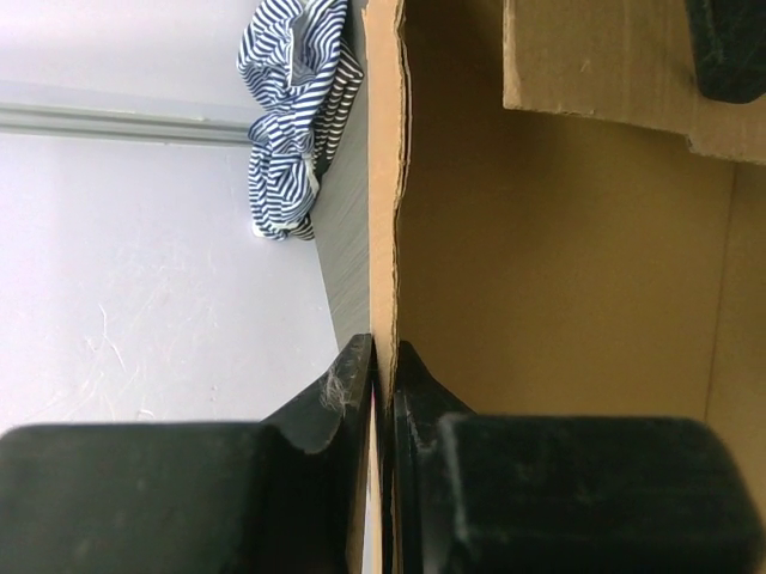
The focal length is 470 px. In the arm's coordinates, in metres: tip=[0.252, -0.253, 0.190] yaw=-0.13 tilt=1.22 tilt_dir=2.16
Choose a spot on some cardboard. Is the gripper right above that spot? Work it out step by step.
Cardboard: at (567, 266)
Where the gripper would land: (457, 333)
Gap right in the image ≈ 0.009 m
Gap up in the image ≈ 0.023 m
Image right, in the arm's axes = (cos(yaw), sin(yaw)) = (cos(-0.13), sin(-0.13)) = (0.992, -0.130)
Image up, in the arm's axes = (-sin(yaw), cos(yaw)) = (0.130, 0.992)
Move = gap right * image right + gap up * image up = 0.009 * (0.992, -0.130) + 0.023 * (0.130, 0.992) = (0.012, 0.022) m
New position = tip + move = (0.252, -0.253) + (0.012, 0.022) = (0.264, -0.231) m
Distance to move = sqrt(0.012^2 + 0.022^2) = 0.025 m
Lined up (within 0.02 m)? 0.025 >= 0.02, so no
